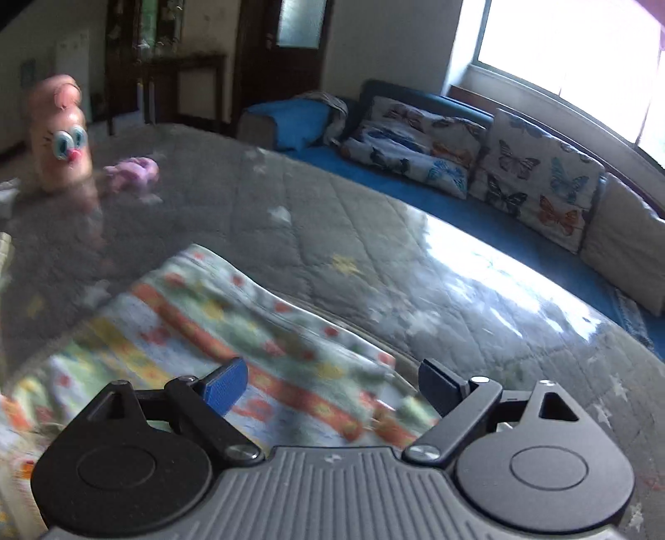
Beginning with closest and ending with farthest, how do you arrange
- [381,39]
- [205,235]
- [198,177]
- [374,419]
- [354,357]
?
[374,419], [354,357], [205,235], [198,177], [381,39]

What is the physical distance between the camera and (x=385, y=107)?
4.556ft

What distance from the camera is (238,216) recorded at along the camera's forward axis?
265mm

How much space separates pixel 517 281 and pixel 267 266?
0.229 m

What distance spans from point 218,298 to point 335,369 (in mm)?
85

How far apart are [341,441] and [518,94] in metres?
2.365

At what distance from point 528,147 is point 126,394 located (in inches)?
61.25

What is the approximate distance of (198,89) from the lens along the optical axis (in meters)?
2.165

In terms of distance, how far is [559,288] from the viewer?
0.267 m

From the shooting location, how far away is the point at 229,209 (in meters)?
0.271

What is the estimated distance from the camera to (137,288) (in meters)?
0.171

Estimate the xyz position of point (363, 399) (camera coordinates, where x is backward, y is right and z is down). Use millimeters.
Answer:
(-154, 17, 59)

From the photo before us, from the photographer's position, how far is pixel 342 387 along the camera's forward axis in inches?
6.19

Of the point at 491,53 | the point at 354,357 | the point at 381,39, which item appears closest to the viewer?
the point at 354,357

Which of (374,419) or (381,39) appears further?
(381,39)

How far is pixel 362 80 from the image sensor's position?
154.5 centimetres

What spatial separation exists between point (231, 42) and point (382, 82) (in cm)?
140.7

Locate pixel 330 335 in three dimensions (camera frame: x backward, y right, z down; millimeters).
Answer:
(-182, -1, 29)

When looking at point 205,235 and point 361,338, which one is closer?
point 361,338

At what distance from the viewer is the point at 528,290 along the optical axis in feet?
0.828

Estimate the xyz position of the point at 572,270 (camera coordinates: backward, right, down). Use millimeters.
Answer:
(-1014, 1018, -72)

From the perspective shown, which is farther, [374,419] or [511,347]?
[511,347]

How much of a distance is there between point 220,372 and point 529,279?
0.956ft
